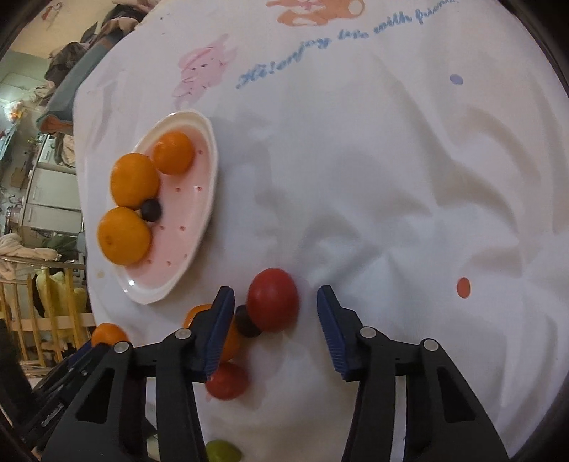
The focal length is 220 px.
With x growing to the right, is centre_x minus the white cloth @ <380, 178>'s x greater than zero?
no

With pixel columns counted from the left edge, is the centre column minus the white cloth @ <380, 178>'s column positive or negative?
negative

